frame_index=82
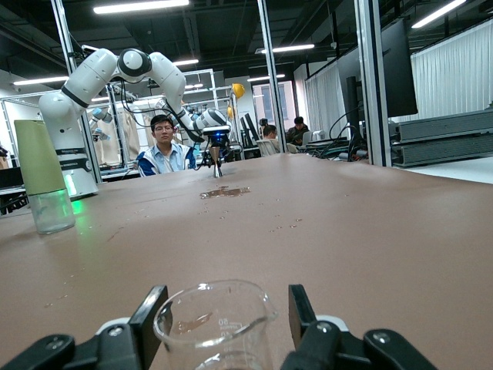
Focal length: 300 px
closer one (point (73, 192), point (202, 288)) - Point (202, 288)
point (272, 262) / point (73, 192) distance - 41.8 inches
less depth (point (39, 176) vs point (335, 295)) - Point (335, 295)
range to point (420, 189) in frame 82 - 19.7 inches
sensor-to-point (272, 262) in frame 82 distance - 12.2 inches
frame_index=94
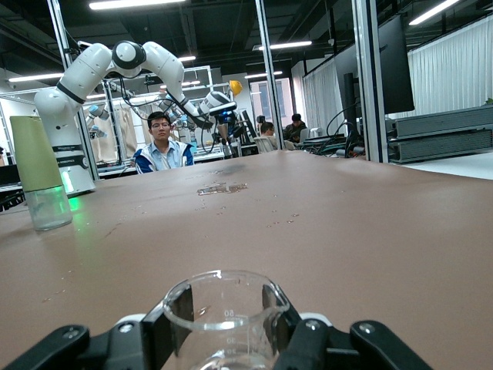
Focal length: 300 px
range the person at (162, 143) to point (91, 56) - 54.4 inches
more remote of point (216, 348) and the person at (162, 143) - The person at (162, 143)
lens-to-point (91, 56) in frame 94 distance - 42.1 inches
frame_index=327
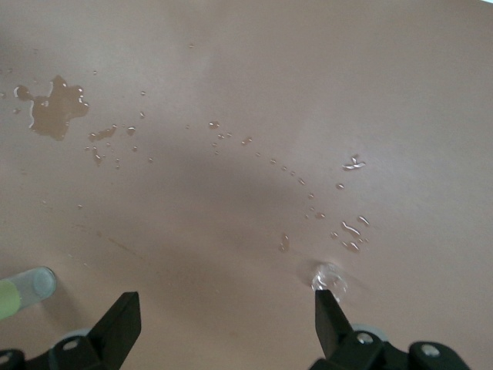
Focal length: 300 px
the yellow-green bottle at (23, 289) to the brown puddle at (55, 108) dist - 15.0 inches
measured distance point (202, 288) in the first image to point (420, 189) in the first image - 17.1 inches
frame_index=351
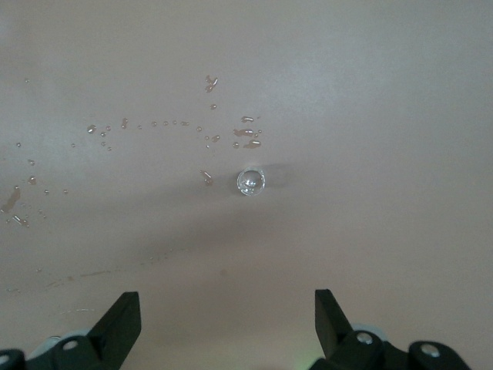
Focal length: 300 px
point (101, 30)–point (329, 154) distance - 19.5 inches
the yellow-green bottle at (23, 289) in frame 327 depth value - 23.4 inches
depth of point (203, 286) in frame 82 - 8.8 inches
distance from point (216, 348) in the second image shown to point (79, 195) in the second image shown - 48.5 inches
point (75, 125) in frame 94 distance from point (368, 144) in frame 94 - 41.2 inches
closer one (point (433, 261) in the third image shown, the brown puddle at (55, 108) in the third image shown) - Point (433, 261) in the third image shown
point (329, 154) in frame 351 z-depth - 22.8 inches
